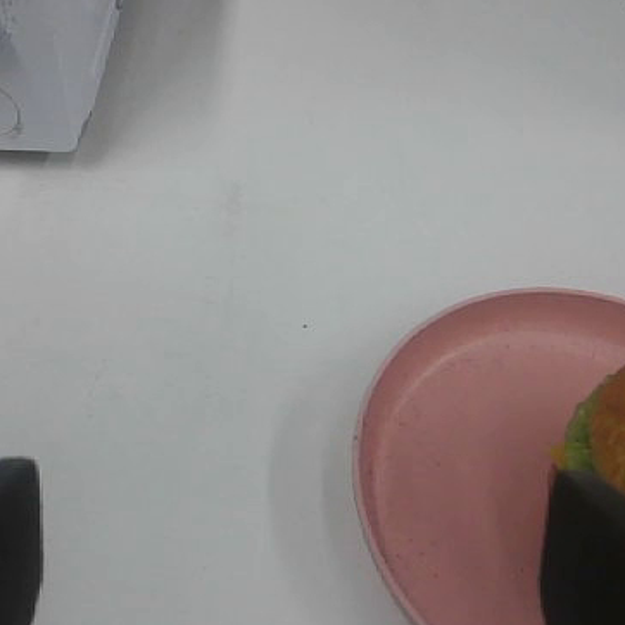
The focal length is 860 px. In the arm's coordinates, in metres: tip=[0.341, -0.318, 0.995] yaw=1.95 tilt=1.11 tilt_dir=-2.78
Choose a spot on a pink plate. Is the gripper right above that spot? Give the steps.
Pink plate: at (473, 437)
Going straight down, the gripper lands: below the image
Offset right in the image: about 0.097 m
Offset up in the image: about 0.169 m
Image right, in the arm's axes = (cos(yaw), sin(yaw)) = (cos(1.95), sin(1.95)) = (-0.370, 0.929)
Image up, in the arm's axes = (-sin(yaw), cos(yaw)) = (-0.929, -0.370)
Move = offset right * image right + offset up * image up = 0.097 * (-0.370, 0.929) + 0.169 * (-0.929, -0.370) = (-0.193, 0.028) m
Goal = tip + move = (0.341, -0.318) + (-0.193, 0.028) = (0.148, -0.290) m
Length of the move = sqrt((-0.193)^2 + 0.028^2) = 0.195 m
Lined up (within 0.02 m)? 0.195 >= 0.02, so no
